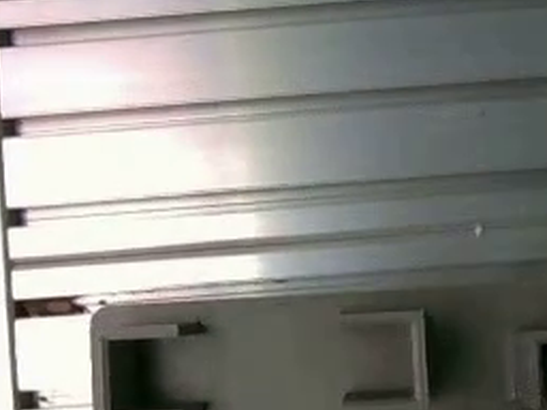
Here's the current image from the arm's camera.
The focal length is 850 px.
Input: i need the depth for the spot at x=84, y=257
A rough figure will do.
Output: 38cm
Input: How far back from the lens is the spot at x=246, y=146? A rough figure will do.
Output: 38cm
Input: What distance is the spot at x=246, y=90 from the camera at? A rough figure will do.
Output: 38cm
